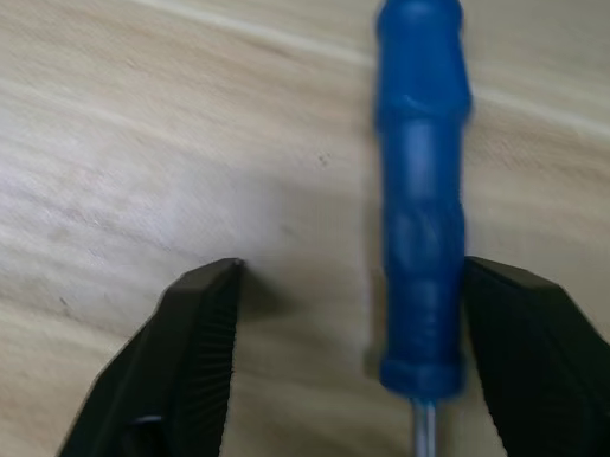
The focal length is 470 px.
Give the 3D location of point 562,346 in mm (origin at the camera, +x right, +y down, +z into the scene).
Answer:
(37, 17, 65)

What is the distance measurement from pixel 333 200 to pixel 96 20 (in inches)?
2.93

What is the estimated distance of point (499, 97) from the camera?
115mm

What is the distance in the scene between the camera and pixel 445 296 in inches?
3.70

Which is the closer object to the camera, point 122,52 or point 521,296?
point 521,296

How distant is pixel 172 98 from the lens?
0.375ft

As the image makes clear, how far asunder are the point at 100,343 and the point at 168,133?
0.170ft

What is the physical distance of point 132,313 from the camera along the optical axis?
107 mm

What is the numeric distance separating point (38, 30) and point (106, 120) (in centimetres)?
3.0

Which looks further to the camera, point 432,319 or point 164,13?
point 164,13

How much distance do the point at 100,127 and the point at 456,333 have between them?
94 mm

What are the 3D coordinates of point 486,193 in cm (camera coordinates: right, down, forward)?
(4.4, -0.8, 11.2)

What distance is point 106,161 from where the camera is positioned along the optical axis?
0.111 meters

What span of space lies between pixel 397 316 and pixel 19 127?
0.099m

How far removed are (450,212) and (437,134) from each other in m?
0.016

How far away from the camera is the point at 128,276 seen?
10.8 cm

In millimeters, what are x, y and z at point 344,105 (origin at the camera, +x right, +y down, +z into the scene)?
(9, -30, 113)

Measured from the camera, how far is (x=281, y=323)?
0.107m

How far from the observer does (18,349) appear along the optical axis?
0.108m

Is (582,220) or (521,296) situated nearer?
(521,296)

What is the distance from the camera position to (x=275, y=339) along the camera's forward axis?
106mm
